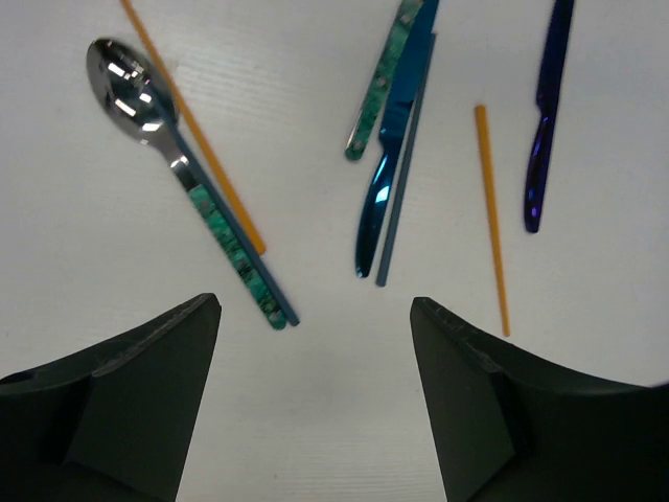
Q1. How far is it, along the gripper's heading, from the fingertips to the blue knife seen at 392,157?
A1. 16.2 cm

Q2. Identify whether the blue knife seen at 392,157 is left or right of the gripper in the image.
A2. right

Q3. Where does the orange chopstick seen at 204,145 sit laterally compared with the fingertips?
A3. 7.8 cm to the left

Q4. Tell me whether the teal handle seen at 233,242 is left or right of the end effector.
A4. left

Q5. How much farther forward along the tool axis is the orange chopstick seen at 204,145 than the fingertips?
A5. 14.4 cm

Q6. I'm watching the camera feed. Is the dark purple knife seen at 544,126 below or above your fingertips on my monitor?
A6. above

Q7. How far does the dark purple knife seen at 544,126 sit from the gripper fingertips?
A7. 26.9 cm

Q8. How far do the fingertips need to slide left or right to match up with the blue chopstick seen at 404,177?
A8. 5.9 cm to the right

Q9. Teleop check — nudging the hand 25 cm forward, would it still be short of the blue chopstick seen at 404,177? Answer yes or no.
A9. no

